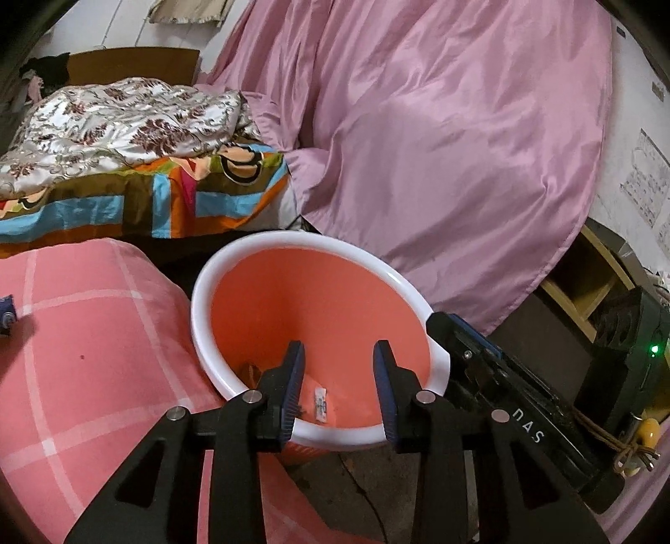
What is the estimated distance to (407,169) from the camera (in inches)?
17.71

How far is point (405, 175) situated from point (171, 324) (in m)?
0.458

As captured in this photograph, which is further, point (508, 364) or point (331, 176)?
point (331, 176)

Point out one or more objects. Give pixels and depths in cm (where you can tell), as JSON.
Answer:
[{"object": "floral quilt", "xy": [117, 121]}, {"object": "shiny pink satin curtain", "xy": [440, 125], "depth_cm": 38.8}, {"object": "brownish scrap", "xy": [250, 370]}, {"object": "small white printed packet", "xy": [320, 400]}]

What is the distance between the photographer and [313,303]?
1.250 ft

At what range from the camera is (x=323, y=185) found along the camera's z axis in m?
0.574

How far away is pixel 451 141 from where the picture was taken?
38.3 cm

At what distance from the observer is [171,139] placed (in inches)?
20.86

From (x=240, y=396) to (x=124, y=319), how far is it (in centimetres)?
13.7

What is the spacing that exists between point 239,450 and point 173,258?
616mm

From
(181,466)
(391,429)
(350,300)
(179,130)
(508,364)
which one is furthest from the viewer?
(179,130)

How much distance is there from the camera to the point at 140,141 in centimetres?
45.1

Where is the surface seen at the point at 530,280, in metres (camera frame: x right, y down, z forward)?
(0.348, -0.003, 0.362)

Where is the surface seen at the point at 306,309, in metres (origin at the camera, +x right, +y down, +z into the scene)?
(-0.043, 0.041, 0.384)

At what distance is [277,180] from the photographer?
2.016 feet

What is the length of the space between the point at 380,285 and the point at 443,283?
183 mm

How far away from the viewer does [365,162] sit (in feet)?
1.649

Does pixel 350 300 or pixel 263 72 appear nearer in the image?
pixel 350 300
